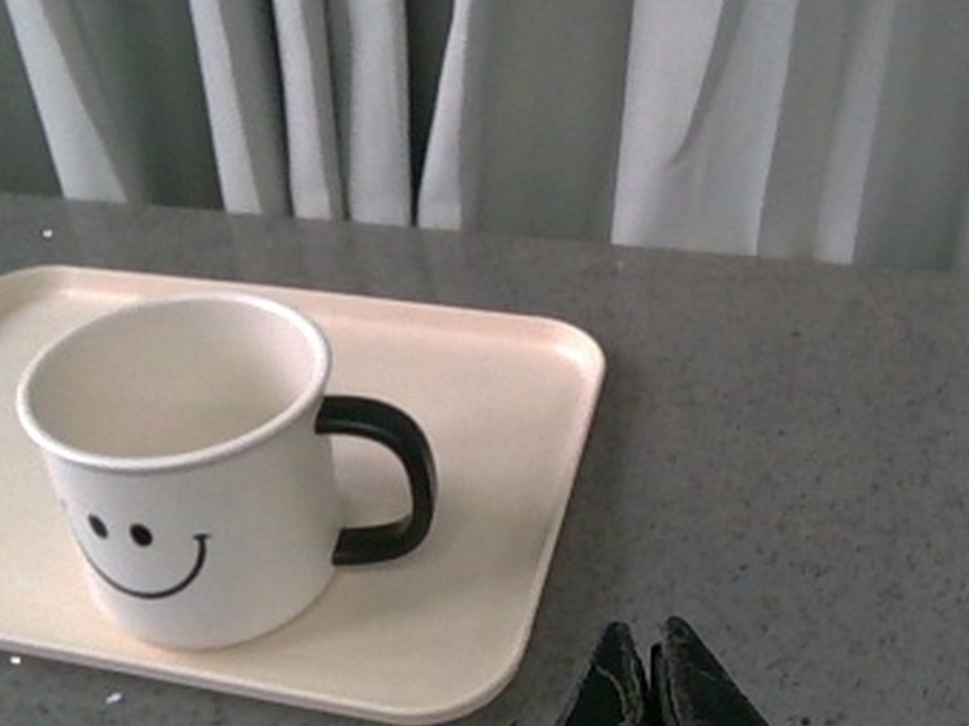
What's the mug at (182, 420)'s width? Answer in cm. 9.5 cm
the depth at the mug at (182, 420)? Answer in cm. 40.3 cm
